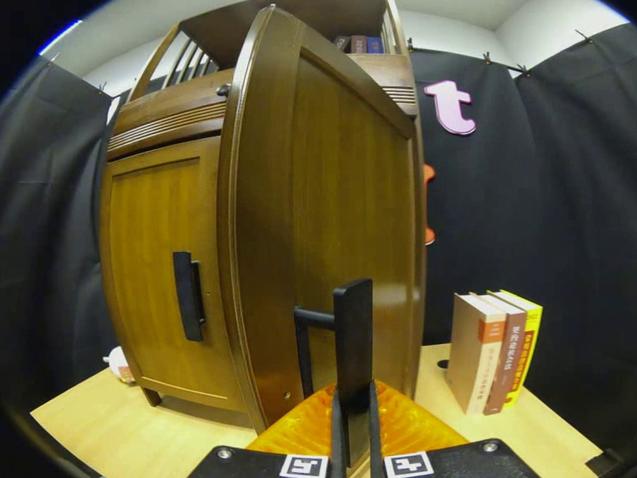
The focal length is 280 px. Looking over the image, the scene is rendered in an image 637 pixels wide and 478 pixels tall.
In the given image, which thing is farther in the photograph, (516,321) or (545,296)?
(545,296)

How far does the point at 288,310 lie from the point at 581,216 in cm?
108.2

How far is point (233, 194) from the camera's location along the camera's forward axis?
13.3 centimetres

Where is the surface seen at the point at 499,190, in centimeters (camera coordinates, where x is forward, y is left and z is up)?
(85.8, -68.6, 22.7)

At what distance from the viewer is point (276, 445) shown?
0.237ft

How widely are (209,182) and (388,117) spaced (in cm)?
26.9

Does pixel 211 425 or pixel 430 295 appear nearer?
pixel 211 425

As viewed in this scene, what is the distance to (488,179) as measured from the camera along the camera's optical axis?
867mm

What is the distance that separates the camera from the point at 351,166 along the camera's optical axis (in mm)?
228

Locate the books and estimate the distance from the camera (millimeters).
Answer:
(495, 352), 391 millimeters

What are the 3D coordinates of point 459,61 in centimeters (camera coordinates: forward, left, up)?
(91.5, -64.0, 101.0)

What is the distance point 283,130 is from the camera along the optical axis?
15.5 centimetres

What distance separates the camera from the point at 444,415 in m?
0.434

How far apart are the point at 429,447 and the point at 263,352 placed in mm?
105

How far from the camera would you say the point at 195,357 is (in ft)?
1.288

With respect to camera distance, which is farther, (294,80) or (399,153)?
(399,153)

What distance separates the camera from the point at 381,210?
28.2 cm

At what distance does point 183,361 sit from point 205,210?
0.992 feet
